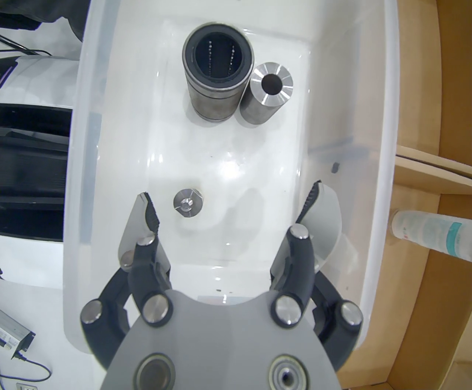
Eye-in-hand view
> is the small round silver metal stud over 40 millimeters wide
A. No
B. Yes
A.
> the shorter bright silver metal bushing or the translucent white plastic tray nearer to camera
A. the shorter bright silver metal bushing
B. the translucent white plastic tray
B.
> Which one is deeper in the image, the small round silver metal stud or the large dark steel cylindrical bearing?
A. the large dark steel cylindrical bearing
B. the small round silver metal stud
B.
